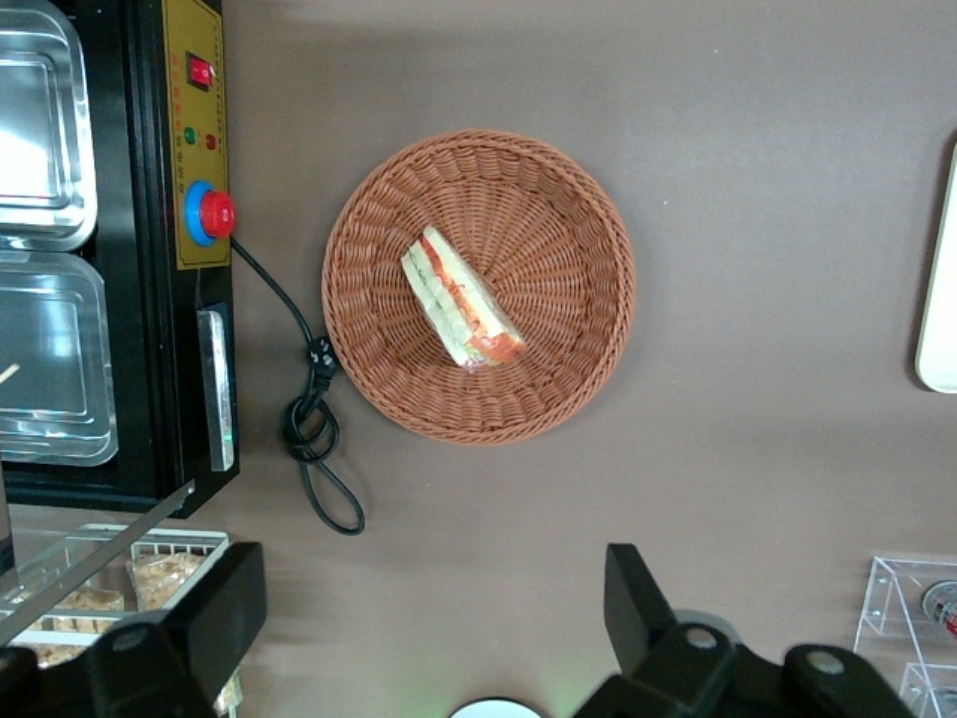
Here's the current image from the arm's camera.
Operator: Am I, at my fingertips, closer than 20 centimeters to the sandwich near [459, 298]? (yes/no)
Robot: no
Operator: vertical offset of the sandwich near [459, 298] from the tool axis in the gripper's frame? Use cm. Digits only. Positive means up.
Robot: 5.4
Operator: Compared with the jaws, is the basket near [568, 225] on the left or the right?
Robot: right
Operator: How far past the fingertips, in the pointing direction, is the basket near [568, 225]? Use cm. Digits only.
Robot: 42.2
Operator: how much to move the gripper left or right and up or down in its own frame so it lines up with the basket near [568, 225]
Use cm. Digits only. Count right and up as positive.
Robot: 9.8, 12.1
